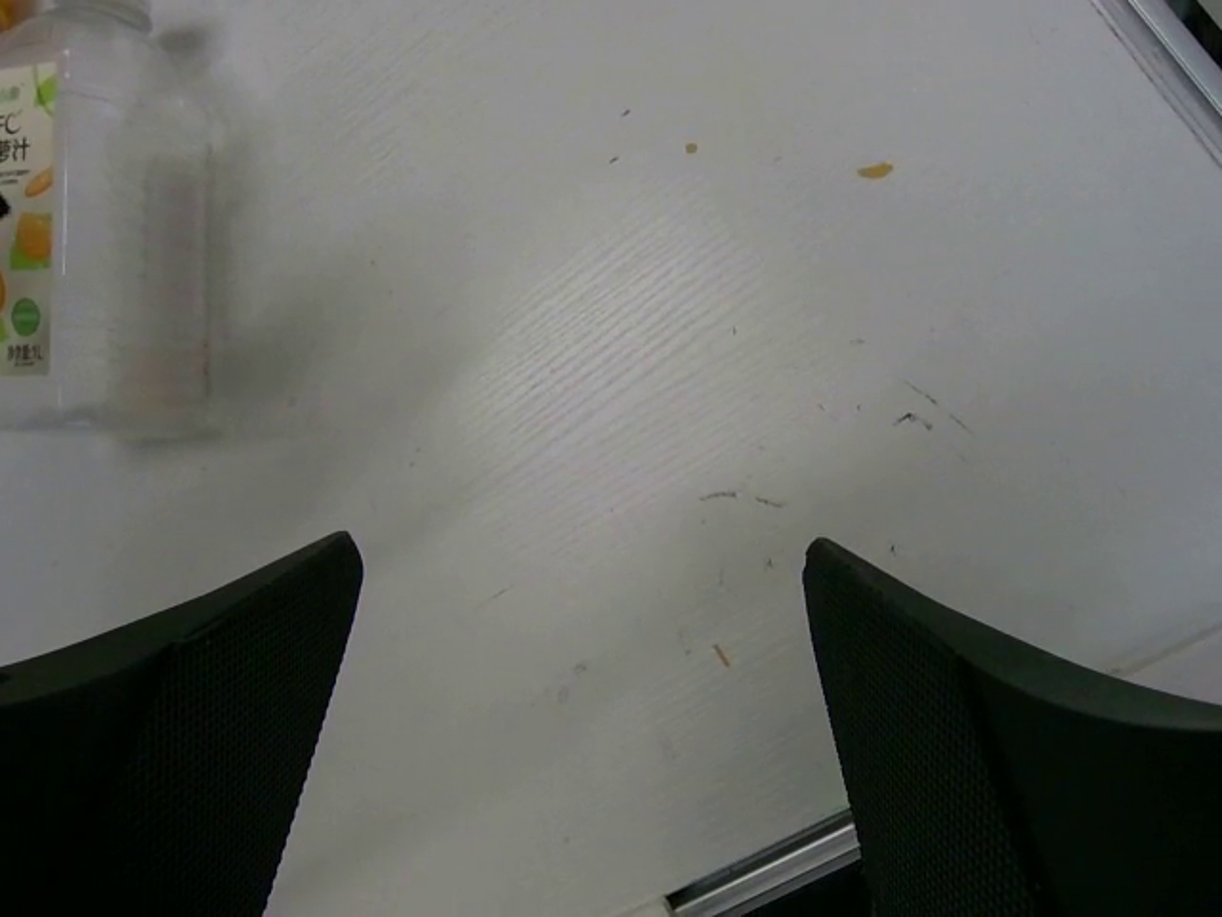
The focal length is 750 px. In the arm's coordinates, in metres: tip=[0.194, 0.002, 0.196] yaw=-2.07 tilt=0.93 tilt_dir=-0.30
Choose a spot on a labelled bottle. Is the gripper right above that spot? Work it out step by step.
Labelled bottle: at (104, 128)
Going straight down, the gripper lands at: (708, 512)
Gap right in the picture ≈ -0.266 m
Gap up in the picture ≈ 0.173 m
Picture right, in the arm's axes = (cos(yaw), sin(yaw)) = (cos(-2.07), sin(-2.07)) = (-0.479, -0.878)
Picture up, in the arm's axes = (-sin(yaw), cos(yaw)) = (0.878, -0.479)
Move = gap right · picture right + gap up · picture up = -0.266 · (-0.479, -0.878) + 0.173 · (0.878, -0.479) = (0.279, 0.151) m
New position = tip + move = (0.194, 0.002) + (0.279, 0.151) = (0.473, 0.153) m
Distance to move = √(0.279² + 0.151²) = 0.317 m
Lined up (within 0.02 m)? 0.317 ≥ 0.02, so no
